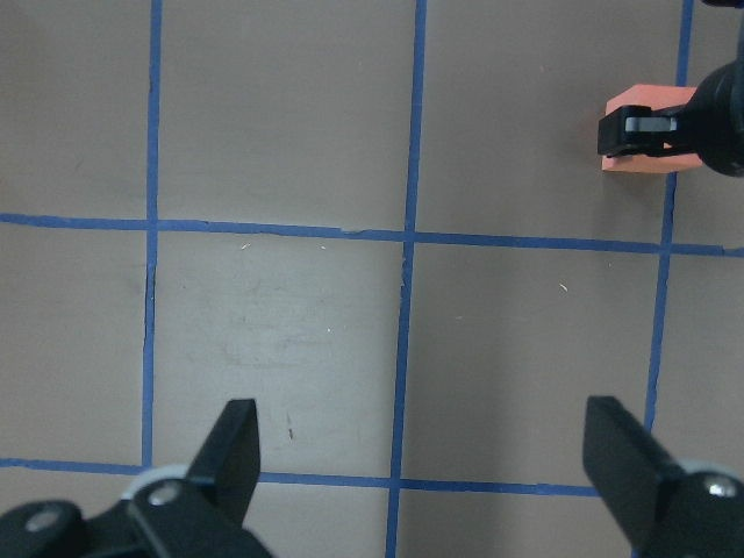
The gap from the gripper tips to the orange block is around 39.4 cm.
